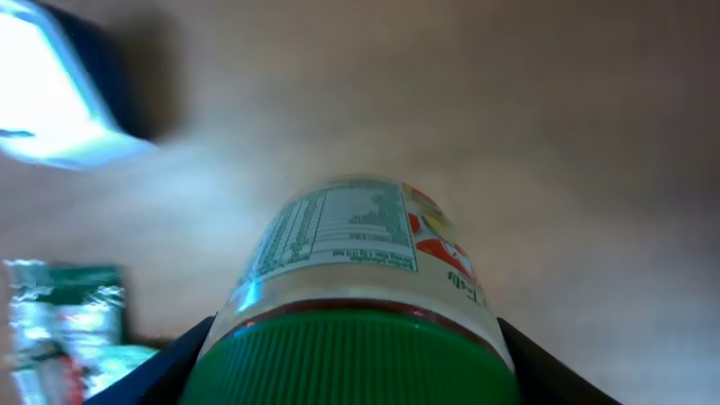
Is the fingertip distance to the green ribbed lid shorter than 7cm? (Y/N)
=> Y
